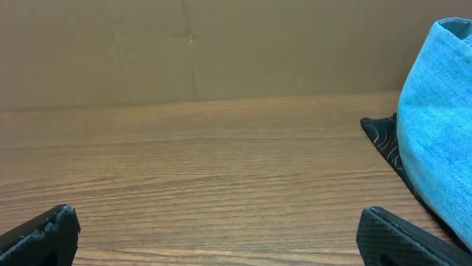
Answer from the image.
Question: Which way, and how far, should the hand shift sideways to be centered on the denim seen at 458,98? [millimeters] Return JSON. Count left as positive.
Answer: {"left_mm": -277}

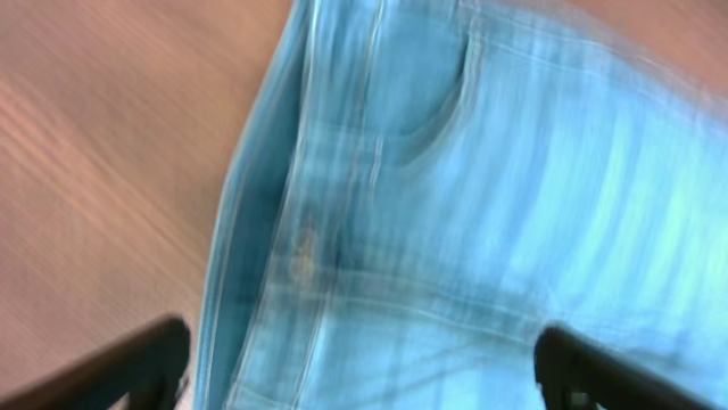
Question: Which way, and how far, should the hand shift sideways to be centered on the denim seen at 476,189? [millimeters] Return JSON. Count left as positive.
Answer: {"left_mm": -81}

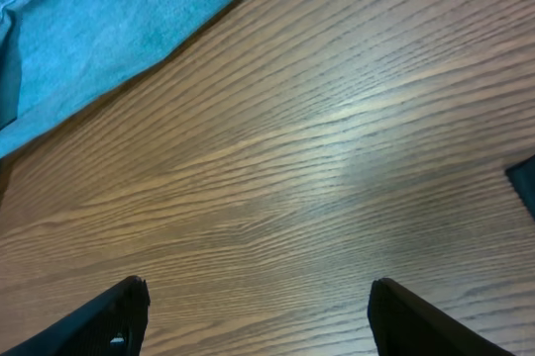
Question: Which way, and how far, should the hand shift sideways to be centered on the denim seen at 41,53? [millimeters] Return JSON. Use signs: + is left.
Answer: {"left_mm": 256}

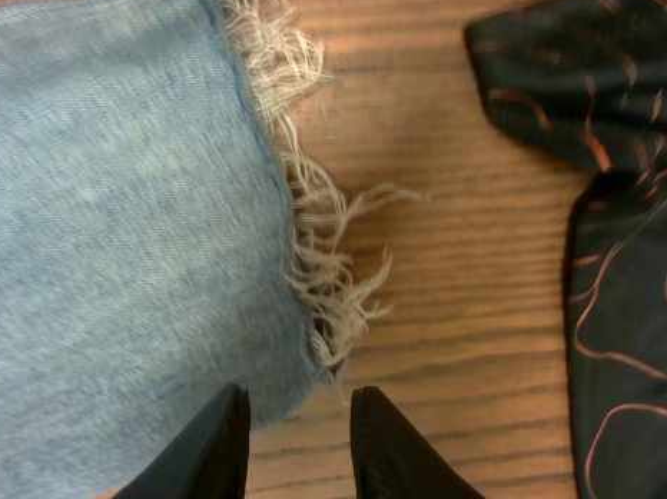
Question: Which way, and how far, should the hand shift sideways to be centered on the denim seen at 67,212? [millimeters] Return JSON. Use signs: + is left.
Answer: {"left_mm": 70}

